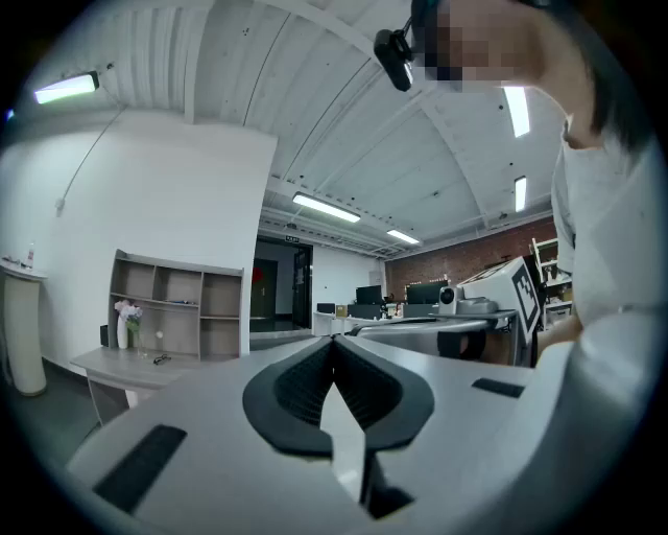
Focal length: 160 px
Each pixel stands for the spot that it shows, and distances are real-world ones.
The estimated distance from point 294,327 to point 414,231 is 4.33 m.
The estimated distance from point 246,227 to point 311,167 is 1.46 m.
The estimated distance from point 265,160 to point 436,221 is 3.96 m.
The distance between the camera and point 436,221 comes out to 3.51 m.
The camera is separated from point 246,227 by 1.15 m.
